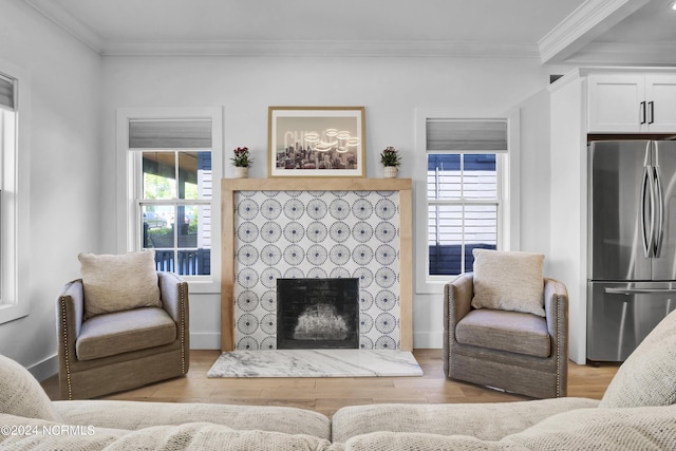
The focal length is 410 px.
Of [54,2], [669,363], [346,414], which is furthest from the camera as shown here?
[54,2]

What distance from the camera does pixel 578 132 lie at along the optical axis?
338cm

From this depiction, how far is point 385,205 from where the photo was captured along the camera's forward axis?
377 centimetres

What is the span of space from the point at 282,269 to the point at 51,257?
1819mm

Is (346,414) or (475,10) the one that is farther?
(475,10)

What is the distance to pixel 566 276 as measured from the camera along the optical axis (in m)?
3.53

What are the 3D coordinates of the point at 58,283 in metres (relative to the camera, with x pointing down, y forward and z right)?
(0.46, 3.31, -2.23)

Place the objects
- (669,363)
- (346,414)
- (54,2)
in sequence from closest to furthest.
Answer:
1. (669,363)
2. (346,414)
3. (54,2)

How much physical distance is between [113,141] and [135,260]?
1302mm

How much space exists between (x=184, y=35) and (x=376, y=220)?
2334 millimetres

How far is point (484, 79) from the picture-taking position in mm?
3865

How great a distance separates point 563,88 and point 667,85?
0.76 meters

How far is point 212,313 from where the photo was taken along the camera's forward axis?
385 cm

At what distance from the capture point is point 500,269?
10.9 feet

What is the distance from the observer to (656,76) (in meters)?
3.38

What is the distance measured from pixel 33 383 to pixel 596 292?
3659 millimetres

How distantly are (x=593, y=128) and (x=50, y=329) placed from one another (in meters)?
4.59

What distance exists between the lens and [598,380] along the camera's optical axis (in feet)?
10.0

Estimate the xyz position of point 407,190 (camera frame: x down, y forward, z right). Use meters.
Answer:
(-0.31, 3.72, 0.62)

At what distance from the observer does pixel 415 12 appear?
10.6 ft

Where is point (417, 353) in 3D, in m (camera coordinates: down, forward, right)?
(1.14, 3.71, 0.71)

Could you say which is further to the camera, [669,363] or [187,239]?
[187,239]

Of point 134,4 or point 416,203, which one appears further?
point 416,203
